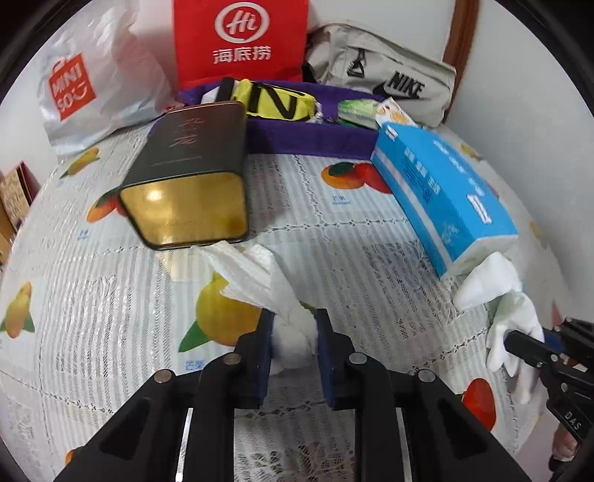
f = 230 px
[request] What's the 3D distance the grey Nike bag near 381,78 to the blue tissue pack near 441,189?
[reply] approximately 330 millimeters
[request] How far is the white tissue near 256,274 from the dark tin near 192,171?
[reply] approximately 69 millimeters
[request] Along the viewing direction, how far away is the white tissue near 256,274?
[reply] approximately 132 millimeters
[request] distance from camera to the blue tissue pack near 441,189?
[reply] approximately 138 millimeters
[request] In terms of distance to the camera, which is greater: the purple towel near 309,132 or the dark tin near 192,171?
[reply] the purple towel
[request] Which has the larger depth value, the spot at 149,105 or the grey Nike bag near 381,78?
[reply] the grey Nike bag near 381,78
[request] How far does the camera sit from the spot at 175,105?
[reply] approximately 301 millimeters
